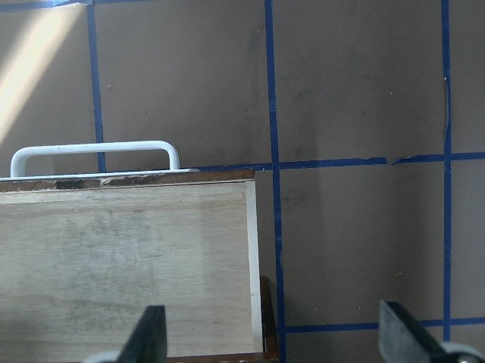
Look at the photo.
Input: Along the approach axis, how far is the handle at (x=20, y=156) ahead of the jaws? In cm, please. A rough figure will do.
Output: Still 19 cm.
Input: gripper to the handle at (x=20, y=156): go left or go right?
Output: It's left for the handle at (x=20, y=156).
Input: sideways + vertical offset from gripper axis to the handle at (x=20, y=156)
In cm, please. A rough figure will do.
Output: Go 23 cm to the left and 6 cm up.
